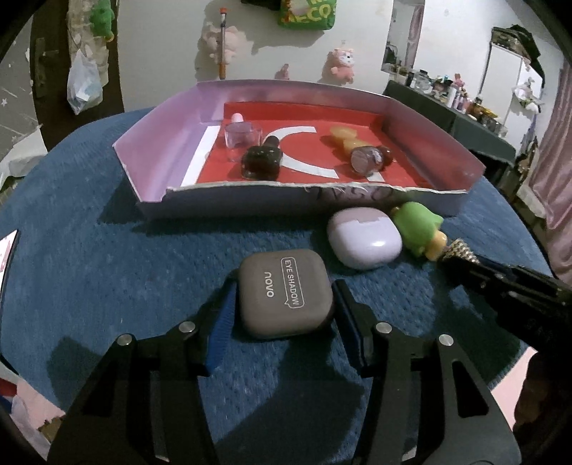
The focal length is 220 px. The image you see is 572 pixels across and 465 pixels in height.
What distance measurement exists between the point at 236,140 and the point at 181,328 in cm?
20.9

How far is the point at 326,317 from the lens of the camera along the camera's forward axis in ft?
0.33

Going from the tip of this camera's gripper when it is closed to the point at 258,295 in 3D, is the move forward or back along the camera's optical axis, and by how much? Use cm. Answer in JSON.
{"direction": "back", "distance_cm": 2.6}

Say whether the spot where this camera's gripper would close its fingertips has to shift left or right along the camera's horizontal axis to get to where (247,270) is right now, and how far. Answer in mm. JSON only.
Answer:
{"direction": "left", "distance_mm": 19}

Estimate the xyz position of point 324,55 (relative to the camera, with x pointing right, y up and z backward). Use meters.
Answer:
(0.259, 1.102, -1.072)

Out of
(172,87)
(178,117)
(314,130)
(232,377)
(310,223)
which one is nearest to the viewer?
(232,377)

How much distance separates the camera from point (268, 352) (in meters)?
0.10

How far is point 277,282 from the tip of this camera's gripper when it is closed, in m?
0.02

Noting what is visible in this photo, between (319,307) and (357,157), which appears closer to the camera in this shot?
(319,307)

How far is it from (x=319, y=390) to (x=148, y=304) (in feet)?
0.35

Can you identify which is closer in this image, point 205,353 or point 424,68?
point 205,353

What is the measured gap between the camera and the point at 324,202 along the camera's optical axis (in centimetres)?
14.9

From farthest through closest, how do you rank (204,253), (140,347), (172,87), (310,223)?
(172,87)
(310,223)
(204,253)
(140,347)

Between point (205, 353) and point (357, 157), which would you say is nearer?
point (205, 353)

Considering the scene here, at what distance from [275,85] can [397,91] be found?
1426mm

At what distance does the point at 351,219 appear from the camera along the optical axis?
0.14m

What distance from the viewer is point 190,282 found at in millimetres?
125

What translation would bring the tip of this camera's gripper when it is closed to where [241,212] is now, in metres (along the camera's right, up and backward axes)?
(-0.029, 0.046, -0.022)

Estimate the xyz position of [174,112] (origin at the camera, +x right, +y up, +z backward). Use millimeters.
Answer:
(-122, 129, -200)

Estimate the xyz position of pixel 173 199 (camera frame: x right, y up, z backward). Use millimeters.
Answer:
(-70, 19, -128)

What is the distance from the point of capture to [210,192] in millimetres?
127

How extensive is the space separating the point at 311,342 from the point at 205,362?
63 mm

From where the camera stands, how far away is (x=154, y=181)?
16.5cm

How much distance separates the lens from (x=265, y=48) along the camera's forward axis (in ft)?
3.26

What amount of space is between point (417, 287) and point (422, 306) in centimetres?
1.5

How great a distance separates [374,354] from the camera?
68 mm

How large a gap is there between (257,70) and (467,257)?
1.42 meters
